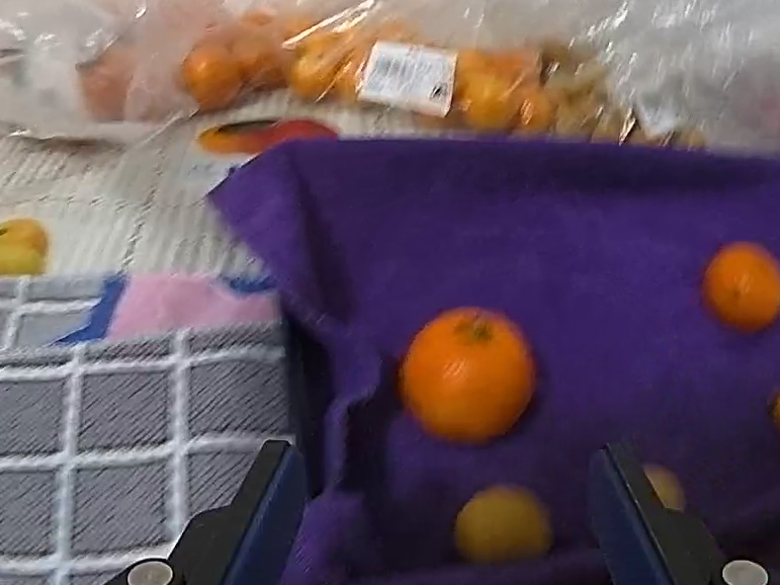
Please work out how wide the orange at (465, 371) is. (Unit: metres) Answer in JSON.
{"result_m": 0.044}
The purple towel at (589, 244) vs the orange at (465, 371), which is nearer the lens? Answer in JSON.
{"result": "orange"}
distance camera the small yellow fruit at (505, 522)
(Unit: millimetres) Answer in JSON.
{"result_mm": 166}
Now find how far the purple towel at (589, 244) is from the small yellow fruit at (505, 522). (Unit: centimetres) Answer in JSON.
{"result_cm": 16.8}
